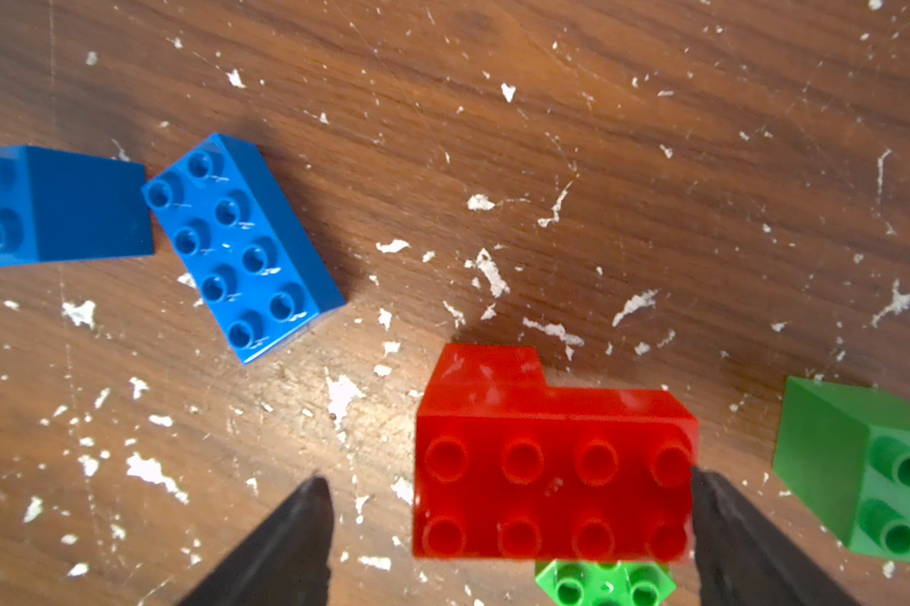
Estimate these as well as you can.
**Question:** In this photo, is the green brick at pixel <604, 597> on the right or the left side of the gripper?
**Answer:** Right

**Question:** Would the red oblong brick at pixel <553, 490> be to the left of the fingers in this picture?
**Answer:** No

**Question:** To head to the red oblong brick at pixel <553, 490>, should the green brick at pixel <604, 597> move down or up in the image?
**Answer:** Up

**Question:** Would the fingertips overshoot the green brick at pixel <604, 597> if the gripper advanced 36 mm?
**Answer:** Yes

